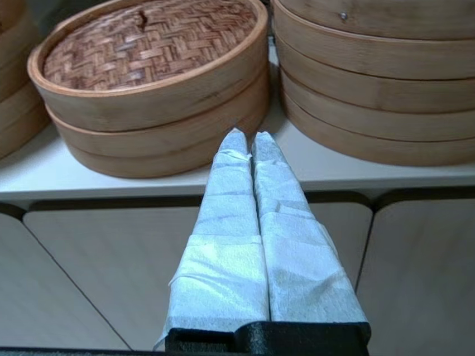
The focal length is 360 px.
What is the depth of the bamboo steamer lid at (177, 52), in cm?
35.8
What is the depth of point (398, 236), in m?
0.401
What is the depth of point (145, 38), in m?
0.382
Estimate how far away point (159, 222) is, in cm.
42.8
